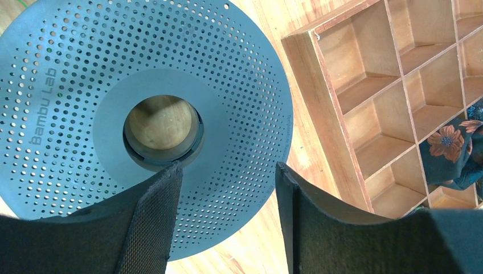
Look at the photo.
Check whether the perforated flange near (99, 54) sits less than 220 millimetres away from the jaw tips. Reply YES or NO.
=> YES
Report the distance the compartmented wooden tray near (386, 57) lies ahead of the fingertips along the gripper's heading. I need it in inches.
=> 5.8 inches
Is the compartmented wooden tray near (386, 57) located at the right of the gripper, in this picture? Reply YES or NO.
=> YES
